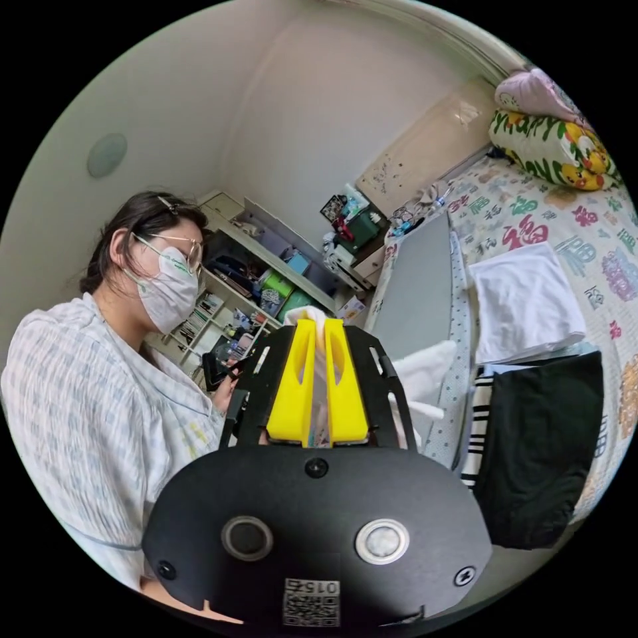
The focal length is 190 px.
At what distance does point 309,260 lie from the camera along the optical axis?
2822 mm

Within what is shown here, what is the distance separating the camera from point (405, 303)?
2.722 feet

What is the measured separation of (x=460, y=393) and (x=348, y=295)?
2.277 meters

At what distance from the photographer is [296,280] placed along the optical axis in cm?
248.9

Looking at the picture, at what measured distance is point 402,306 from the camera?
33.23 inches

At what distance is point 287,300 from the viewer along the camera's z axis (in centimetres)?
246.4

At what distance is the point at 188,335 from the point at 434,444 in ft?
8.927

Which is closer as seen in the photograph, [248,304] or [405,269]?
[405,269]

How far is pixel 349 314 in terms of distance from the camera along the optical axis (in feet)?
7.290

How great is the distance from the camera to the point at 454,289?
59.3cm

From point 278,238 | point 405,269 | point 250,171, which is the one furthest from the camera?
point 278,238

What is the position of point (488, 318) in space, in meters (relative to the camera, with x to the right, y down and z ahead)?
(0.457, -0.015, 0.394)

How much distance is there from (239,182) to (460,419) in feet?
10.801

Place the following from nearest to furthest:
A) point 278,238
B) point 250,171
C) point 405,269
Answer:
point 405,269, point 250,171, point 278,238

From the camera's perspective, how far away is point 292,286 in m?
2.556

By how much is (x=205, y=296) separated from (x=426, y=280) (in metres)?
2.626

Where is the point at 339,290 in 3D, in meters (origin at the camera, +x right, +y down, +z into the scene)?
(0.282, -0.520, 2.888)

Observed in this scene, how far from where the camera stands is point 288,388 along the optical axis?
2.93 inches

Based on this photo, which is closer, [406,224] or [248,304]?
[406,224]

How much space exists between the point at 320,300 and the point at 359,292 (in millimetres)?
590

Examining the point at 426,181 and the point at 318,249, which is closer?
the point at 426,181

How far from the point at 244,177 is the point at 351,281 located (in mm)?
2129

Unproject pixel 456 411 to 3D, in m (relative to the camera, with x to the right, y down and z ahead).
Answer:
(0.368, 0.237, 0.406)
